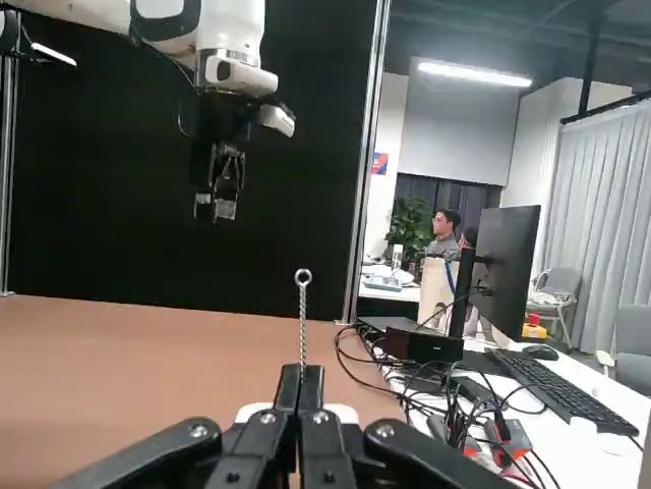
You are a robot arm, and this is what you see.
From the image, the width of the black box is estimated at 8.5 cm.
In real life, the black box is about 21.2 cm long.
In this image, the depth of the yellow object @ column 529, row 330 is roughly 145.6 cm.
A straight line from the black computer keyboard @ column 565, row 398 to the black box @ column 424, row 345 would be 32.8 cm long.
